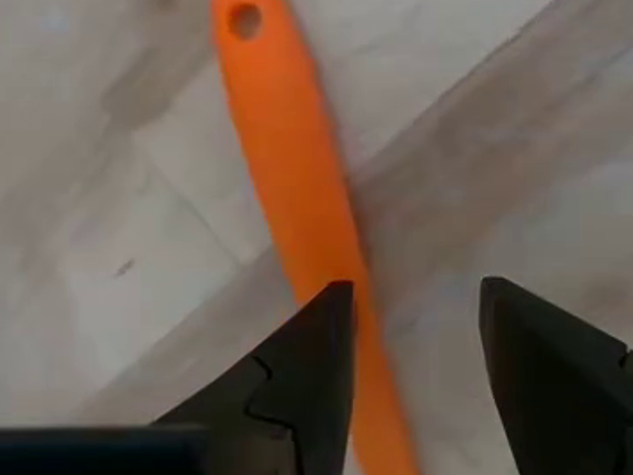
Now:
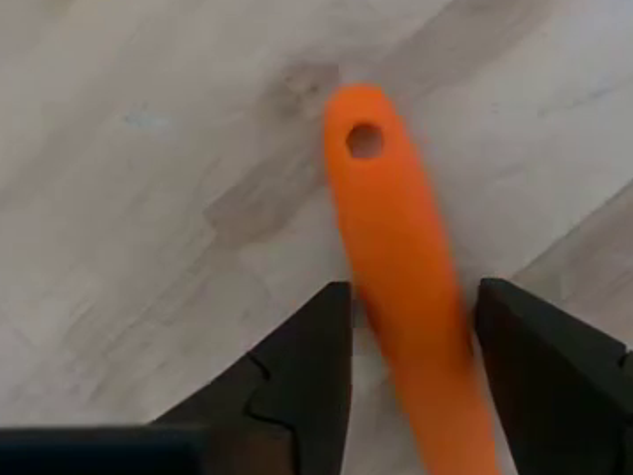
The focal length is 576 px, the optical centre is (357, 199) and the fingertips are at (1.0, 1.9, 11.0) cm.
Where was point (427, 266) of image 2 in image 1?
[312, 143]
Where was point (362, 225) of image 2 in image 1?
[250, 105]
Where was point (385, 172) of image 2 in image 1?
[266, 52]
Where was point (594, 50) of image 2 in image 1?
out of view
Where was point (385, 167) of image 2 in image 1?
[265, 47]
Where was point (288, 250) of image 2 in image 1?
[173, 130]
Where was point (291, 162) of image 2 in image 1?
[169, 48]
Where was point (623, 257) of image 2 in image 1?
[486, 131]
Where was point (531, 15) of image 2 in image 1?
out of view
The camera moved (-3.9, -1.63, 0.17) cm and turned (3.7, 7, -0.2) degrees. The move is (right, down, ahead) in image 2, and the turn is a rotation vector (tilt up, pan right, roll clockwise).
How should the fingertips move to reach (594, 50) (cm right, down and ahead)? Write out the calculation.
Same point in image 1: out of view, so can't triangulate
Estimated depth ≈ 10.5 cm
Right of the camera = (x - centre x) · depth / focal length = (594 - 357) · 10.5 / 576 = 4.3 cm
Down from the camera = (y - centre y) · depth / focal length = (50 - 199) · 10.5 / 576 = -2.7 cm
From the fingertips = (right, down, depth) - fingertips = (4.3, -2.7, 10.5) - (1.0, 1.9, 11.0) = (3.3, -4.6, -0.5) cm
Between the fingers? no
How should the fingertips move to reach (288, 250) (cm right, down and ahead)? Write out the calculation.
Same point in image 1: (173, 130)
Lens distortion: small
With the camera's turn undone = (173, 130) rotated by (-3.7, -7, 0.2) degrees = (93, 164)
Shift in x = 93 - 288 = -195 px
Pixels from centre = 93 - 357 = -264 px
Depth = (focal length · move right - pixels from centre · move ahead) / shift = (576 · (-3.9) - (-264) · 0.17) / (-195) = (-2246.4 - (-44.88)) / (-195) = -2201.52 / (-195) = 11.3 cm
Right of the camera = (x - centre x) · depth / focal length = (288 - 357) · 11.3 / 576 = -1.4 cm
Down from the camera = (y - centre y) · depth / focal length = (250 - 199) · 11.3 / 576 = 1.0 cm
From the fingertips = (right, down, depth) - fingertips = (-1.4, 1.0, 11.3) - (1.0, 1.9, 11.0) = (-2.4, -0.9, 0.3) cm
Between the fingers? maybe
